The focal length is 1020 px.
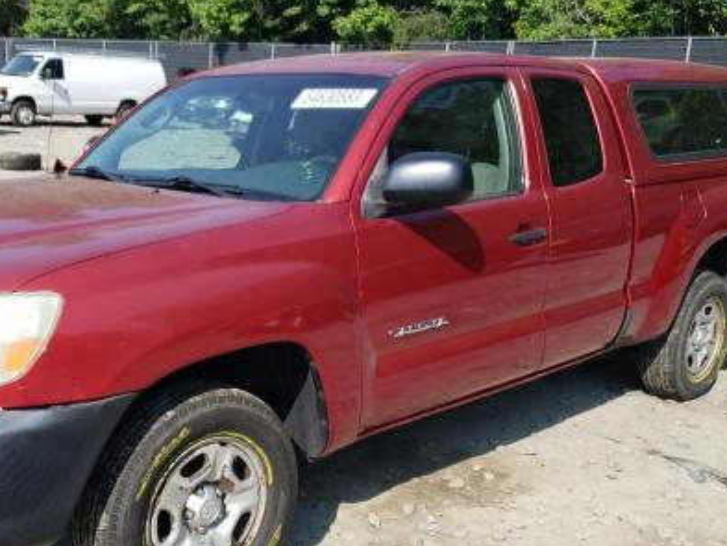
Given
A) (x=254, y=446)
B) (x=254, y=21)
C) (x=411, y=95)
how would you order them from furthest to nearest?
(x=254, y=21), (x=411, y=95), (x=254, y=446)

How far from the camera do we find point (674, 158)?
5.25 metres

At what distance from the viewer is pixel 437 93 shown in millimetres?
4069

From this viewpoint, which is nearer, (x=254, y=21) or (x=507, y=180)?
(x=507, y=180)

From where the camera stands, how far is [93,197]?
12.2 ft

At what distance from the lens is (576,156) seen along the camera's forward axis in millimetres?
4658

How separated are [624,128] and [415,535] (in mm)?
2212

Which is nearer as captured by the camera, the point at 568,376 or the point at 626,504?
the point at 626,504

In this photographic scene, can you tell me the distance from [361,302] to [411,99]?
0.86 m

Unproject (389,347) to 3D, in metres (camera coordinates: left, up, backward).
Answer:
(-0.09, -0.27, -3.69)

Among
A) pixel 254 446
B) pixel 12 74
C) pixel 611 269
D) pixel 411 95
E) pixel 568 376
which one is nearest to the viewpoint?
pixel 254 446

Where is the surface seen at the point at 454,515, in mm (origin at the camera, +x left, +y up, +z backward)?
(-370, -996, -4206)

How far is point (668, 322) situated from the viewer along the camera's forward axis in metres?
5.46

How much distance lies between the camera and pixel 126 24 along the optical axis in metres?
47.9

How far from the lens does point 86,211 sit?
344cm

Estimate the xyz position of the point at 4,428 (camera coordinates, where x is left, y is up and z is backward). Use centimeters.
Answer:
(97, -42, -267)

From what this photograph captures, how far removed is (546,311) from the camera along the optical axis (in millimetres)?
4449

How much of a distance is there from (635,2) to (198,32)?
809 inches

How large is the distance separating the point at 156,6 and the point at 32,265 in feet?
152

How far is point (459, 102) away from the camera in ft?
13.7

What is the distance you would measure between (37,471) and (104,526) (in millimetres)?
335

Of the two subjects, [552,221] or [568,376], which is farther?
[568,376]

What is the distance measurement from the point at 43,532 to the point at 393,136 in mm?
1883
